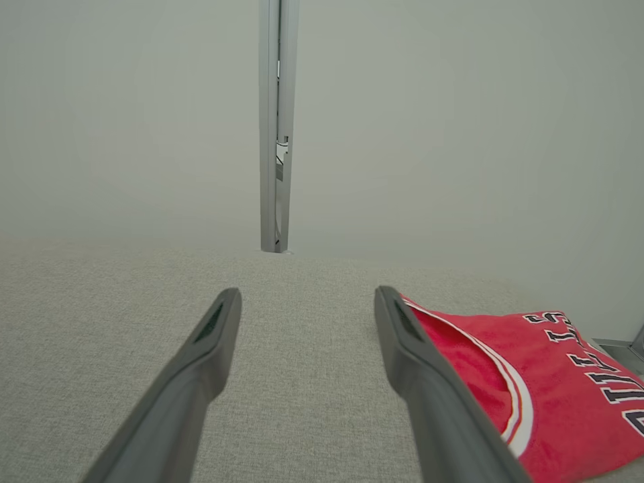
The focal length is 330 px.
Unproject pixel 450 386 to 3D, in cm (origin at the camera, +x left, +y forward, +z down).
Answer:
(-2.8, 7.3, 3.1)

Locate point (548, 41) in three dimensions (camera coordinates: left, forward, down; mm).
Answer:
(-411, 606, -364)

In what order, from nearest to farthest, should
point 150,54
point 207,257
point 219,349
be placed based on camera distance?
point 219,349
point 207,257
point 150,54

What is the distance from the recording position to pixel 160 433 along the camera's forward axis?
60 millimetres

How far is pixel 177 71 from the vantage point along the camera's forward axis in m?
0.634

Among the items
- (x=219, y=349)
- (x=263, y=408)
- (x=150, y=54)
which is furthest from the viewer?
(x=150, y=54)

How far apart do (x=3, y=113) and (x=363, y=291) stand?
0.846 m

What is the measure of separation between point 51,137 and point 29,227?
0.244 metres

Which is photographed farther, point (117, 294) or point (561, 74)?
point (561, 74)

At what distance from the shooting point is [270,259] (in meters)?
0.451

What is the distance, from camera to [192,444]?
0.068 m

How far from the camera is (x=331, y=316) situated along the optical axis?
1.118ft

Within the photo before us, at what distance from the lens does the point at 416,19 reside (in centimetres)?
60.6

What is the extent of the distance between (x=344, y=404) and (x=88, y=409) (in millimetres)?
183

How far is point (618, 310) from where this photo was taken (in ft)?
2.735

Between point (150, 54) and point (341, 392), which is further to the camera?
point (150, 54)

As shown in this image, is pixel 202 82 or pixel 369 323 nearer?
pixel 369 323

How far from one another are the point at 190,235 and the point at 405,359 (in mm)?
771

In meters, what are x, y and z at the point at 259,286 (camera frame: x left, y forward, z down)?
(0.072, 0.383, 0.053)

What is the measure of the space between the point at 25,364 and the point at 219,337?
11.19 inches

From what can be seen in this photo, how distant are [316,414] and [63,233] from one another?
820mm

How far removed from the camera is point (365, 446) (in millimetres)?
221

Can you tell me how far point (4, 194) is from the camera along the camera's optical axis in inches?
28.35
